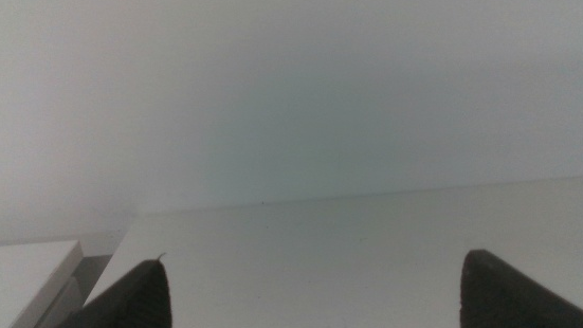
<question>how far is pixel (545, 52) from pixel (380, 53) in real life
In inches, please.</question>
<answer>Estimated: 8.3 inches.</answer>
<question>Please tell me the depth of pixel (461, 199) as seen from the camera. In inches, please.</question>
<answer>Roughly 24.3 inches.</answer>
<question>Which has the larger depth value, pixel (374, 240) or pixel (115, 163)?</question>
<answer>Pixel (115, 163), it's more distant.</answer>
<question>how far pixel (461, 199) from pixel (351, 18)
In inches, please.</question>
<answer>Around 10.6 inches, point to point.</answer>
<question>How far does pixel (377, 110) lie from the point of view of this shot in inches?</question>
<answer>Around 24.5 inches.</answer>
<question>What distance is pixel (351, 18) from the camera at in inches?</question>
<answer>It's about 22.8 inches away.</answer>
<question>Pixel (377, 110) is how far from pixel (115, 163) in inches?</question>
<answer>The distance is about 13.8 inches.</answer>
